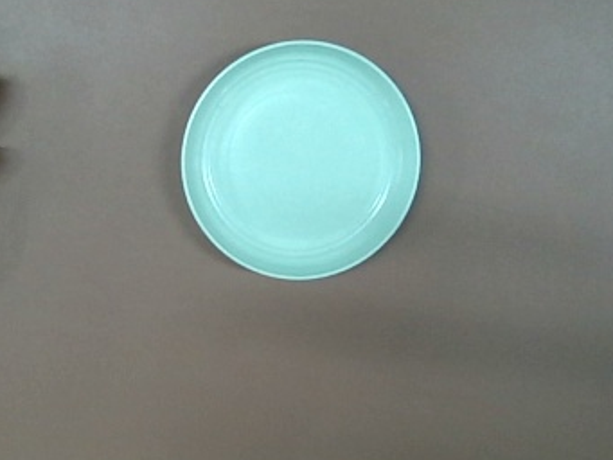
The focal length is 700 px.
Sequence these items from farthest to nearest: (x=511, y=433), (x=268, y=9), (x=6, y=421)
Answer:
1. (x=511, y=433)
2. (x=6, y=421)
3. (x=268, y=9)

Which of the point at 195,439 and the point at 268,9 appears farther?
the point at 195,439

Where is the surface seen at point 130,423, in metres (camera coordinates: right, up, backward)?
(-0.166, -0.182, -0.639)

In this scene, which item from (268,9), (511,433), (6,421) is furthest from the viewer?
(511,433)

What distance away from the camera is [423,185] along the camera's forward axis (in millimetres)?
630

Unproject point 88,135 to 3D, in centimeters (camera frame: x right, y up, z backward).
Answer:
(-18.8, 8.2, -58.7)

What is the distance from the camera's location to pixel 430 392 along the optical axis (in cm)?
66.7

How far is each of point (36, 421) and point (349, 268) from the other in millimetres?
325

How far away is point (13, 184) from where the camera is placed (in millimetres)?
586

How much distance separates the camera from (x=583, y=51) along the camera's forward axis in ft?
2.05

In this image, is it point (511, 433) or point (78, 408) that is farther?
point (511, 433)

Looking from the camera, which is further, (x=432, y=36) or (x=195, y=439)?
(x=195, y=439)

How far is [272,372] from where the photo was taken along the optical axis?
646 millimetres

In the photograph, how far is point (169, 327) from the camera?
627 millimetres

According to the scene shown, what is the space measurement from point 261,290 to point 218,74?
195 mm

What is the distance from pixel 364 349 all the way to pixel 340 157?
180 mm

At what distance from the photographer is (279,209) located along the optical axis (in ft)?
2.01

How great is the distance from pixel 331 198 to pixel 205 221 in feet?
0.37

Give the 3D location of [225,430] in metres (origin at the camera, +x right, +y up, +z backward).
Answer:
(-0.077, -0.190, -0.651)

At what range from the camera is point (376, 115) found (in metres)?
0.61

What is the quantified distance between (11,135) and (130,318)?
193 mm

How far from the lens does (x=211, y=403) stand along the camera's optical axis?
2.114ft

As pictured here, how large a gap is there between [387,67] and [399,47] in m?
0.02
